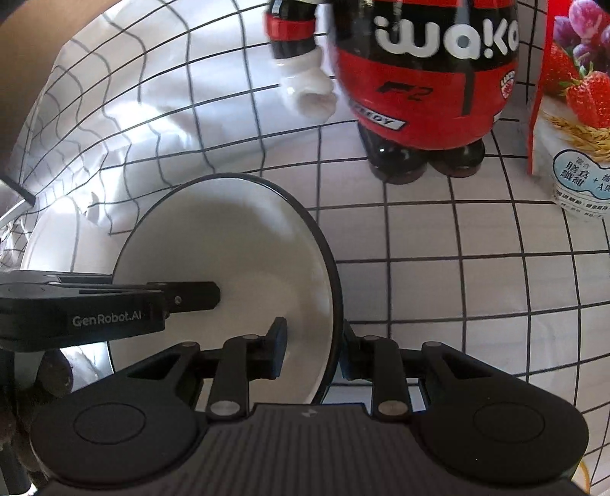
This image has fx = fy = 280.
Of the spot at (423, 133) and the spot at (461, 263), the one with the larger depth is the spot at (461, 263).
The real-world distance between the spot at (209, 331) and the spot at (160, 87) is approximately 7.6 inches.
The camera sees the spot at (519, 342) at a depth of 5.4 inches.
From the lens, the spot at (366, 177) is about 7.6 inches away.
The z-distance from the camera to the spot at (507, 126) is 6.8 inches.
